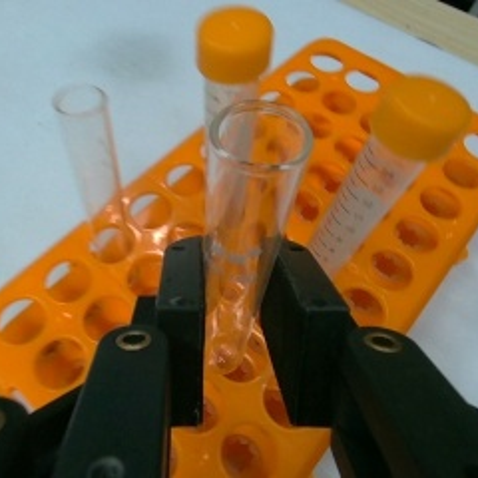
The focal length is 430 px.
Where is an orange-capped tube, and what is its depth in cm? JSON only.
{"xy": [423, 114], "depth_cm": 9.8}
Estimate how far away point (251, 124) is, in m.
0.065
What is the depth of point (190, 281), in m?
0.082
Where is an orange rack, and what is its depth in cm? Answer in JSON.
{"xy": [38, 325], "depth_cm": 16.1}
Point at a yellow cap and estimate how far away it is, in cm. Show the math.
Position in the image: (234, 30)
Opposite edges: (198, 44), (269, 44)
Apparent span = 269 - 198 = 71 px
Real span ≈ 1.9 cm
Depth = focal length × real span / apparent span = 430 × 1.9 / 71 = 11.5 cm
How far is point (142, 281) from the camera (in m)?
0.170
